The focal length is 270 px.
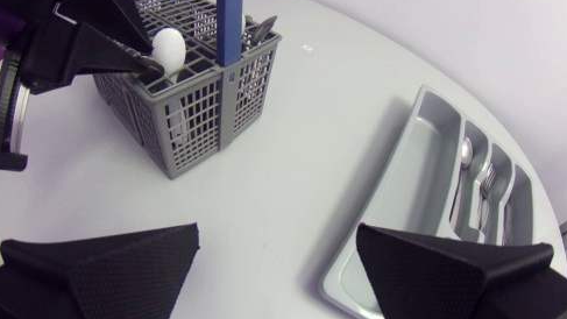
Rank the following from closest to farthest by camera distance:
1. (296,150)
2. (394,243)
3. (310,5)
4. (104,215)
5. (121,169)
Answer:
(394,243)
(104,215)
(121,169)
(296,150)
(310,5)

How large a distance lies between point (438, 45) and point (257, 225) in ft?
2.021

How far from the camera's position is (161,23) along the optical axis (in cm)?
22.7

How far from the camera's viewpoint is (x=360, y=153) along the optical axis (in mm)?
339

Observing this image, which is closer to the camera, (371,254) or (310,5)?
(371,254)

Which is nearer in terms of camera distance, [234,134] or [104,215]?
[104,215]

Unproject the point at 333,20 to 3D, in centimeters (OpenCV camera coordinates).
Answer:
(12.4, -34.4, 58.2)

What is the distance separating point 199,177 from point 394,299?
23.9cm

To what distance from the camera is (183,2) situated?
0.861ft

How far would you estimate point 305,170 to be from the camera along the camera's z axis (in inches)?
12.01

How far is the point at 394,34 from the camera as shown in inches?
23.44

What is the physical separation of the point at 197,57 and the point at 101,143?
175 mm

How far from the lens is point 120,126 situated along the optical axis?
28.8 centimetres

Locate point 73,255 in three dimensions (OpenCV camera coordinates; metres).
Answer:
(-0.046, 0.021, 0.041)

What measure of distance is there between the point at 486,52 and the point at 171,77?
2.221 ft

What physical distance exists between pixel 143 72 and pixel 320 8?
60.2 centimetres

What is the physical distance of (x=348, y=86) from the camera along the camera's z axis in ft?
1.380

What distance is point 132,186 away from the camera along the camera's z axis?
248 millimetres

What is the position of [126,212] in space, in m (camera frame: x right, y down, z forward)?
(-0.159, 0.053, 0.231)

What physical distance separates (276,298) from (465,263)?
20.7cm

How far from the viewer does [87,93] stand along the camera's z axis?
307mm

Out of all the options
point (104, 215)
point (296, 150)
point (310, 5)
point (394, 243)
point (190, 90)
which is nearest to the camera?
point (394, 243)
